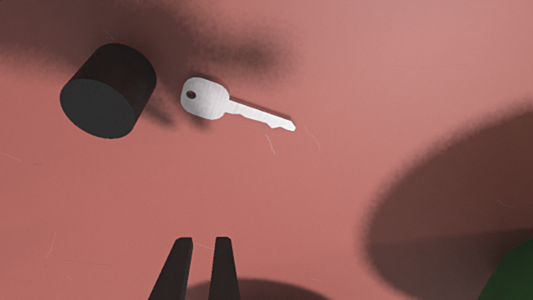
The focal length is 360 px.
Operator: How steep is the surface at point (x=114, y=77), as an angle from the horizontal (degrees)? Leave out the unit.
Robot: 90
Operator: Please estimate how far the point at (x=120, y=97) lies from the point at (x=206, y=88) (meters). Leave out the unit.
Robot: 0.033
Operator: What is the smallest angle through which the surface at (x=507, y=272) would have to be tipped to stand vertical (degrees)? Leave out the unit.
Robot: 40
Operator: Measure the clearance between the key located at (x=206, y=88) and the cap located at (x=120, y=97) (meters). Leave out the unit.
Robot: 0.011
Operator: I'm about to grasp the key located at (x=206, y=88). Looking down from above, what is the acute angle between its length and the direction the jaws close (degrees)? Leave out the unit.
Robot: 20
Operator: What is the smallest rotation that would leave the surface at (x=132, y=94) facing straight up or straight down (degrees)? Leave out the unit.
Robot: 90
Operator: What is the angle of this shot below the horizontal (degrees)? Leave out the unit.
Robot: 47
